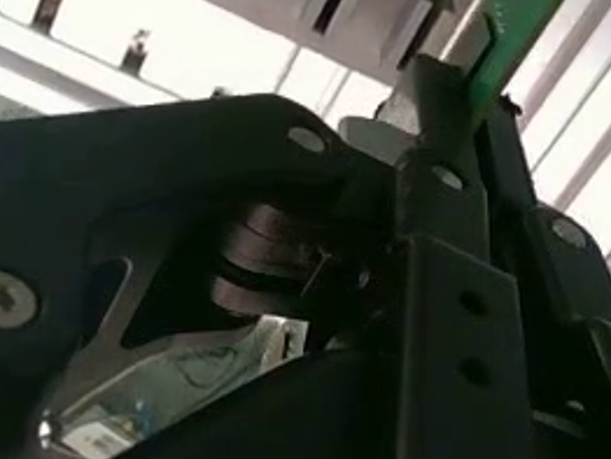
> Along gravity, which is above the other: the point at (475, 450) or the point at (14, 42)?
The point at (475, 450)
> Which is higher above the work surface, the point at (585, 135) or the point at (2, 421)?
The point at (2, 421)
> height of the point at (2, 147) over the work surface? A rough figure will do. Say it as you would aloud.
Two hundred seventy-nine millimetres
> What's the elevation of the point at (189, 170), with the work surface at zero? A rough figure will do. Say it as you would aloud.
Two hundred seventy millimetres
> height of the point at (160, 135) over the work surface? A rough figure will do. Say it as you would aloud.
Two hundred sixty-six millimetres
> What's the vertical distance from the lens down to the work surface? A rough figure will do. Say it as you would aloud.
Three hundred fifty-seven millimetres
